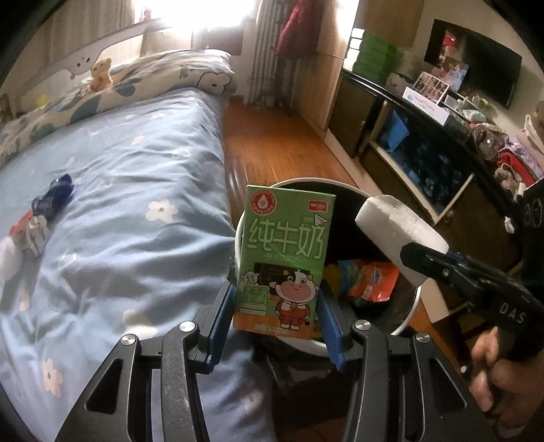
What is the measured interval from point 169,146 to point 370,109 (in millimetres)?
1069

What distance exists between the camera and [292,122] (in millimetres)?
1688

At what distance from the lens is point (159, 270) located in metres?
0.187

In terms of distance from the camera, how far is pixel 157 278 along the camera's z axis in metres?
0.180

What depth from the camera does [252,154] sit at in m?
1.269

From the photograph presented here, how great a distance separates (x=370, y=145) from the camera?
3.349 feet

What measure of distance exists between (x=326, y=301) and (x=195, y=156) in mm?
342

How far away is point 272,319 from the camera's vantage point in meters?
0.106

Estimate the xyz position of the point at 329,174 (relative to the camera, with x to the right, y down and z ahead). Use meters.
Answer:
(0.342, -0.371, 1.247)

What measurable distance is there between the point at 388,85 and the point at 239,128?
3.763 ft

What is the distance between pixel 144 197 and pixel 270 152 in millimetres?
1186

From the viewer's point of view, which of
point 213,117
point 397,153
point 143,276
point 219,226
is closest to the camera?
point 143,276

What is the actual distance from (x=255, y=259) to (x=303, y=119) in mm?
2027

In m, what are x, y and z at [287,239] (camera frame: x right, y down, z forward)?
(0.006, 0.003, 0.103)

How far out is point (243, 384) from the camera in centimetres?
17.4

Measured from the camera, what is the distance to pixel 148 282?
6.77 inches

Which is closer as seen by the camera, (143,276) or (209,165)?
(143,276)

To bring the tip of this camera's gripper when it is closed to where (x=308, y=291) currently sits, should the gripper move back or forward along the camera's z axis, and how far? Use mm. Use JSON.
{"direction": "back", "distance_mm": 26}

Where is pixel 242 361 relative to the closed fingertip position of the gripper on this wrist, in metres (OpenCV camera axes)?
(-0.033, 0.097, 0.058)

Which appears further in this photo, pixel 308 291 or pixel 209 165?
pixel 209 165

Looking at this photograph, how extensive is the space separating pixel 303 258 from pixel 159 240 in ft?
0.565

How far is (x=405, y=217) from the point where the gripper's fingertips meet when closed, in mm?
107

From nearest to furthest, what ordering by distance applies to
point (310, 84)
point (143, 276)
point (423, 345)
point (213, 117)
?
point (423, 345)
point (143, 276)
point (213, 117)
point (310, 84)

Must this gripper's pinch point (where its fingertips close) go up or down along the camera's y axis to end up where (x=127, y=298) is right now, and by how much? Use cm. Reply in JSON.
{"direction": "down", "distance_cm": 2.5}

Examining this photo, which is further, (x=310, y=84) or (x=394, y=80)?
(x=310, y=84)

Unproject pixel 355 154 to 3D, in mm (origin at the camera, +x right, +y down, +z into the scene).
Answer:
(493, -483, 1154)

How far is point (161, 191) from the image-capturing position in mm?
251
